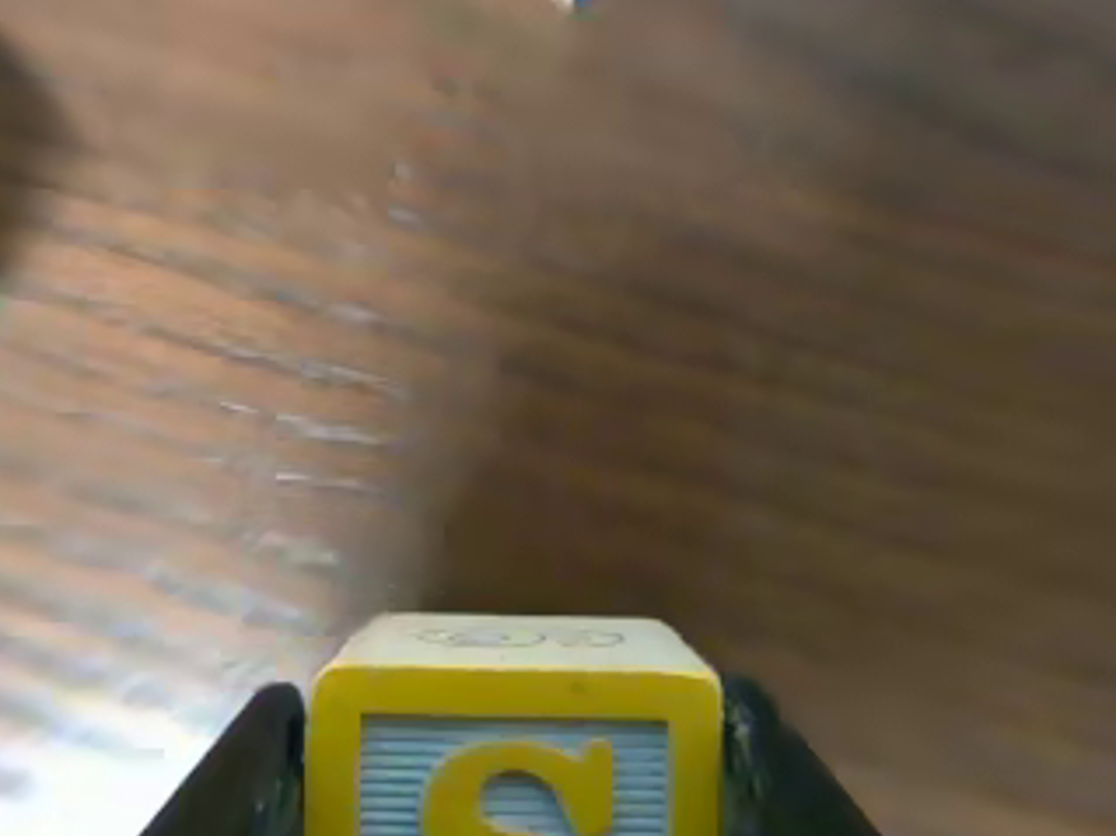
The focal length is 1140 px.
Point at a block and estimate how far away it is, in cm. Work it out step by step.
Location: (512, 732)
Opposite edges: (309, 808), (715, 808)
Size in the image = 715 - 309 = 406 px
Real size ~ 2.9 cm
Depth = focal length * real size / size in the image = 1140 * 2.9 / 406 = 8.1 cm
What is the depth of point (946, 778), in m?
0.125
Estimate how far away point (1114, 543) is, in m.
0.126
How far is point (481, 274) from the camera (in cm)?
13.0
